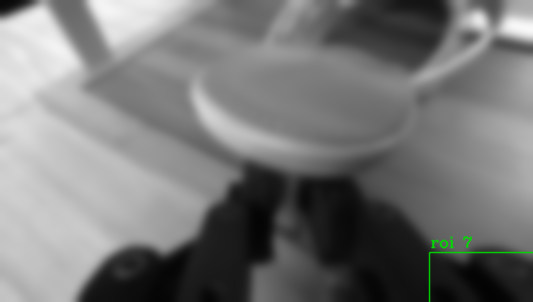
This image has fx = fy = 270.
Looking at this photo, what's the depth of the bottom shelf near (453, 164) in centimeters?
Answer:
13.0
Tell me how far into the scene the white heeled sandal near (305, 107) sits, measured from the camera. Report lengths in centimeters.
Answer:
5.2
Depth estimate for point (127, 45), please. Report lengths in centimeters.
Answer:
20.0
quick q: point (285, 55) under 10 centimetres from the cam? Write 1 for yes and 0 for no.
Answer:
1
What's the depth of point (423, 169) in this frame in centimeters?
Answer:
12.9
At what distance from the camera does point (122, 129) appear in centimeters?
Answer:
14.6
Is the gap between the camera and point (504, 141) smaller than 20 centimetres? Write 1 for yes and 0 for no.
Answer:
1
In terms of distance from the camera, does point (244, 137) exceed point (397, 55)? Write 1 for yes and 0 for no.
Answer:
0
